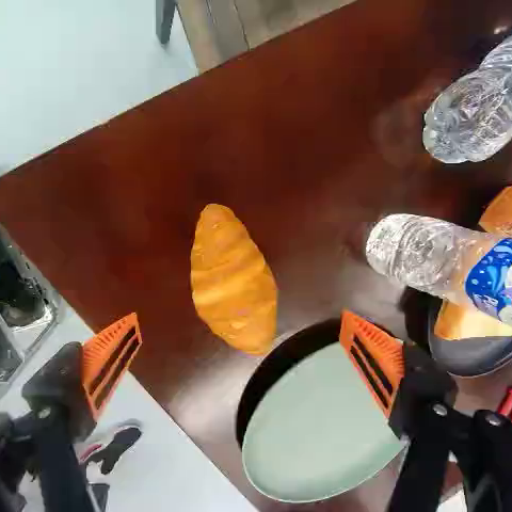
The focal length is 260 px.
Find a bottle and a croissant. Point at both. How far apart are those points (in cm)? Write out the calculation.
Bottle: pixel (481, 111), depth ≈ 18.5 cm
Croissant: pixel (233, 282), depth ≈ 18.6 cm
Gap in the image plane ≈ 22.5 cm
Depth gap = 18.6 − 18.5 = 0.1 cm
Straight-line distance = √(gap in the image plane² + depth gap²) = √(22.5² + 0.1²) = 22.5 cm
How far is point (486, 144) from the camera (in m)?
0.19
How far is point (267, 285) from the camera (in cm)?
19.8
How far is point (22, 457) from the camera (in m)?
0.10
